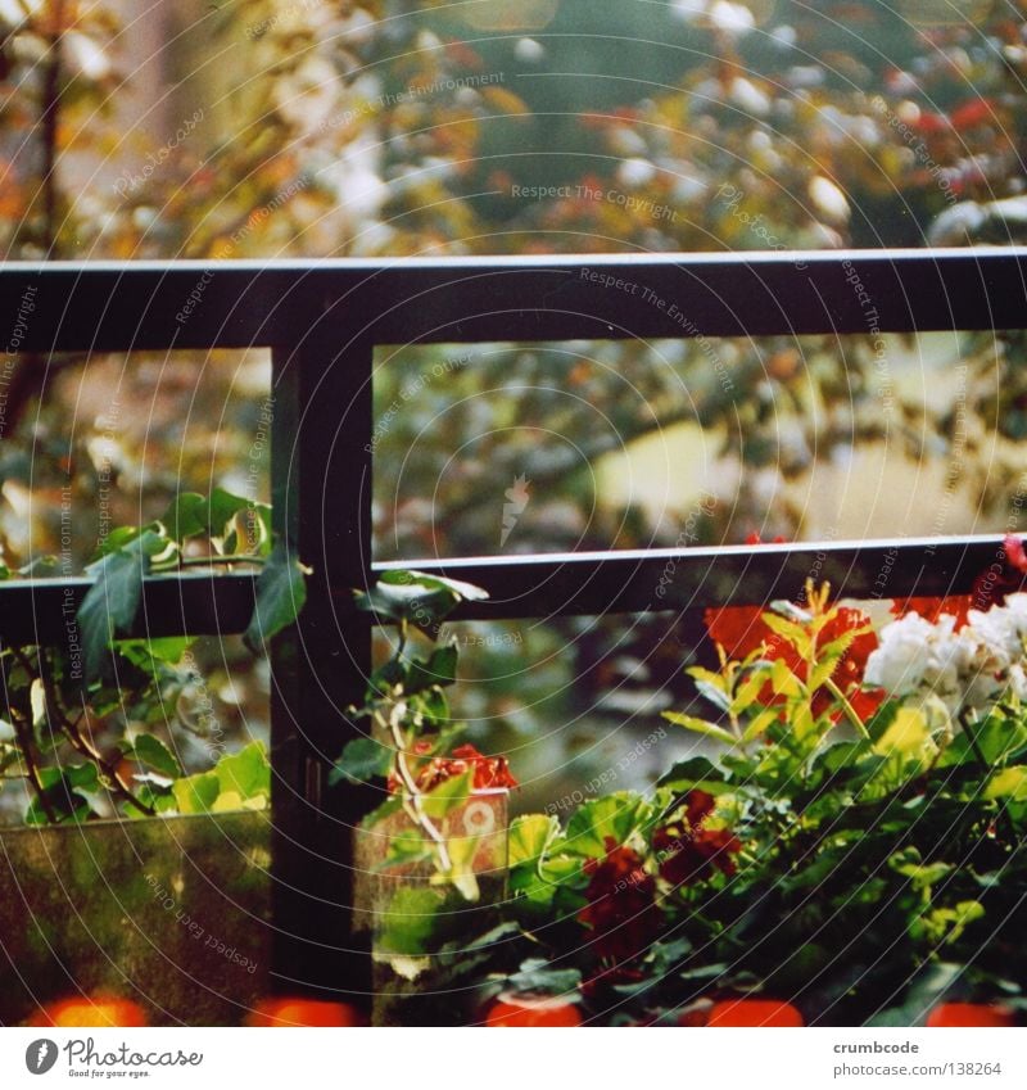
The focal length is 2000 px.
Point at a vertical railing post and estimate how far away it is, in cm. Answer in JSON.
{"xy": [322, 655], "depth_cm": 111.3}
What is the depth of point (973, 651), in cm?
111.1
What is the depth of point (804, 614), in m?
1.13
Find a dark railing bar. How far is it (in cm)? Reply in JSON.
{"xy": [713, 577], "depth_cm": 113.7}
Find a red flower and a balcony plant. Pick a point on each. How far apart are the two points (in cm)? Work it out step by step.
Red flower: at (759, 634), depth ≈ 113.0 cm
Balcony plant: at (420, 790), depth ≈ 111.9 cm
Offset in the image plane ≈ 21.0 cm
Depth offset = 113.0 − 111.9 = 1.1 cm
Total distance = √(offset in the image plane² + depth offset²) = √(21.0² + 1.1²) = 21.0 cm
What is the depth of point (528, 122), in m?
1.17
